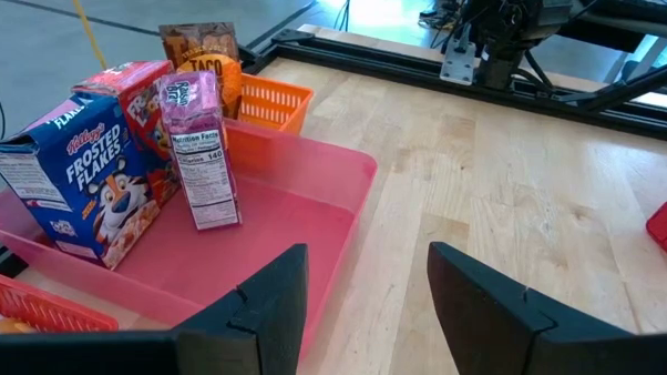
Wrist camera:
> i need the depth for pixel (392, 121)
49.8 cm.
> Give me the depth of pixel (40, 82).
209.7 cm.
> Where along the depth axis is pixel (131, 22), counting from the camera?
290.0 cm.
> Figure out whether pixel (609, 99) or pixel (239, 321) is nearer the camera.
Pixel (239, 321).
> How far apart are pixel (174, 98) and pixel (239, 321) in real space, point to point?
24.0 cm.
